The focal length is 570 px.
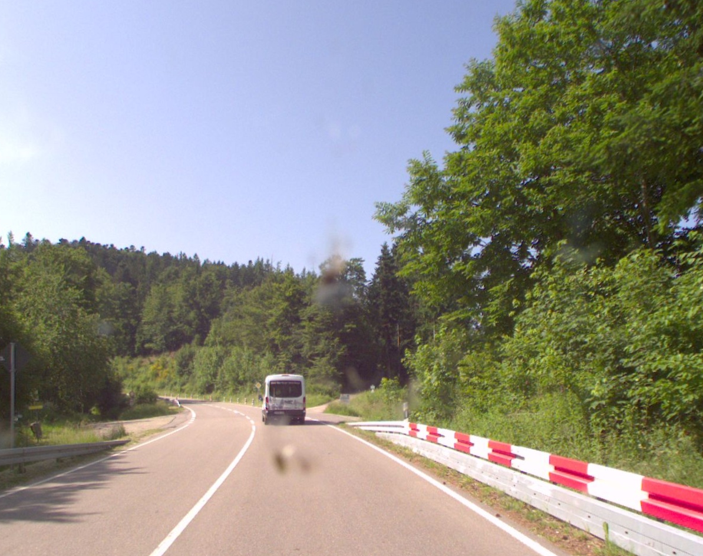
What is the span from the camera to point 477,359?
674 inches

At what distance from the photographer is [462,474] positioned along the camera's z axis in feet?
32.0

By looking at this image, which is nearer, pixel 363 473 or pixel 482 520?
pixel 482 520

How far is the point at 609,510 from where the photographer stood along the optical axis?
18.1 feet

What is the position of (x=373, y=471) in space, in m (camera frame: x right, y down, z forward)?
(0.40, 3.60, 10.44)

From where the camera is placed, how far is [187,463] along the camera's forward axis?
12.2 meters

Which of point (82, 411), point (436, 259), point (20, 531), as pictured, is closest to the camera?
point (20, 531)

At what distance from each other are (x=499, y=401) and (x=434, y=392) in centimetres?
602

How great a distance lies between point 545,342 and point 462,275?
25.4ft

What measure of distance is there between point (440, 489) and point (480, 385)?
9222mm

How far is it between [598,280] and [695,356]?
15.4 feet

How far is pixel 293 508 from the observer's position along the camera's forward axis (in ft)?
23.2

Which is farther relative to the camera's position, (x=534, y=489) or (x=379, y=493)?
(x=379, y=493)

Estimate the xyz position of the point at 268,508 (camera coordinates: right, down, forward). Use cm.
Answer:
(-110, 296, 702)

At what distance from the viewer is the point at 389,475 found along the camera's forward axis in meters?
9.93

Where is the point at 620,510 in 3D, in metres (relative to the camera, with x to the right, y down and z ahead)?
(3.01, 2.59, 6.40)

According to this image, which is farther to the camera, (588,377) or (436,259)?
(436,259)

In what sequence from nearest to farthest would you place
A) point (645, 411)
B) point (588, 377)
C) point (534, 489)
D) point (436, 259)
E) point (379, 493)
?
point (534, 489), point (379, 493), point (645, 411), point (588, 377), point (436, 259)

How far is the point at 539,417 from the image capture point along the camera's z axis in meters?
11.5

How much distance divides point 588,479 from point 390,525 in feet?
7.24

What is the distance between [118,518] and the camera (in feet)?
21.4

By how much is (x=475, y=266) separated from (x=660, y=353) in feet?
31.3

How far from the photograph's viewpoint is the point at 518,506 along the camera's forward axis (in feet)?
22.7
